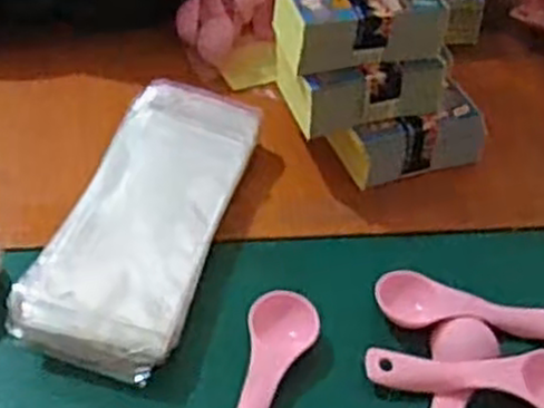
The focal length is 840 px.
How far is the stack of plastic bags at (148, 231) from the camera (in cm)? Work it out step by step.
Endpoints: (185, 86), (74, 366)
Real size ~ 17.7 cm
Apparent size = sqrt((185 - 74)**2 + (366 - 86)**2) = 301 px
Distance = focal length * real size / apparent size = 840 * 17.7 / 301 = 49.4 cm
